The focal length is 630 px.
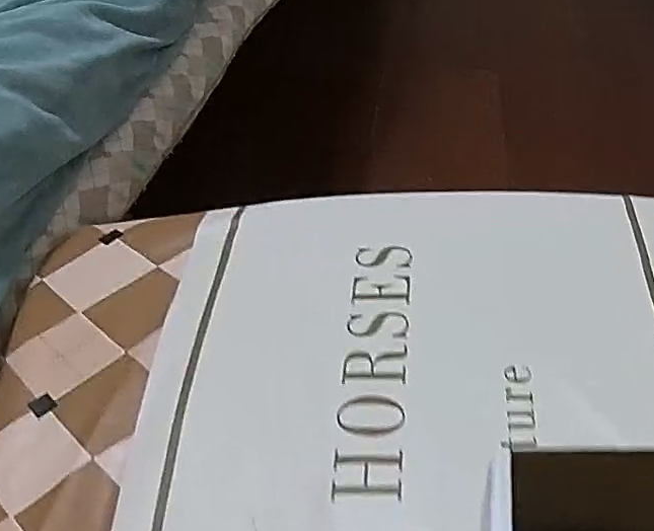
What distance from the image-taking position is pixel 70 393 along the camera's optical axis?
29.5 cm

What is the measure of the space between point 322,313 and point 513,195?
0.439ft

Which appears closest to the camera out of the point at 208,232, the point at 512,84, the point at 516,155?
the point at 208,232

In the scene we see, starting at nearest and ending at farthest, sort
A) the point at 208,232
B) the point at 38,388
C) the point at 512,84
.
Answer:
the point at 38,388 → the point at 208,232 → the point at 512,84

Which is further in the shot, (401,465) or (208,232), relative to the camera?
(208,232)

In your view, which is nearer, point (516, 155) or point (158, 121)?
point (158, 121)

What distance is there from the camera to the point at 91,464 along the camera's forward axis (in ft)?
0.862

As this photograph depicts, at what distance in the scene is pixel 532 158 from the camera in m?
1.117

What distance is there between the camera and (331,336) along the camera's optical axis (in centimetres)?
29.2

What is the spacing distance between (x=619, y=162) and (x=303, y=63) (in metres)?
0.790

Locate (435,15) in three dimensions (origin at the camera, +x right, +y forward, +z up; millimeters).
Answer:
(264, 1655, 721)

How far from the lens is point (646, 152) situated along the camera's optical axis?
1114mm

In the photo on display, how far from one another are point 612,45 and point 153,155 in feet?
4.560

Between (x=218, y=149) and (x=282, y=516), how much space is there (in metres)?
1.109

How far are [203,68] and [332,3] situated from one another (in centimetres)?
133.7

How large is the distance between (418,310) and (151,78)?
1.173 ft

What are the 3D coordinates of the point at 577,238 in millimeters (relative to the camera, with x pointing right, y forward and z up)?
(132, 317, 18)

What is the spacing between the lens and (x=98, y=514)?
0.801ft

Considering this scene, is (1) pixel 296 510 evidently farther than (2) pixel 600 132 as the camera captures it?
No

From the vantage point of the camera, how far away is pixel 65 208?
42.3 cm

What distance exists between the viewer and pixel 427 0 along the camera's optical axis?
1751mm

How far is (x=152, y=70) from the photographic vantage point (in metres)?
0.515

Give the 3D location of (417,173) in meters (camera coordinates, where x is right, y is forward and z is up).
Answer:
(0.156, 1.117, 0.168)
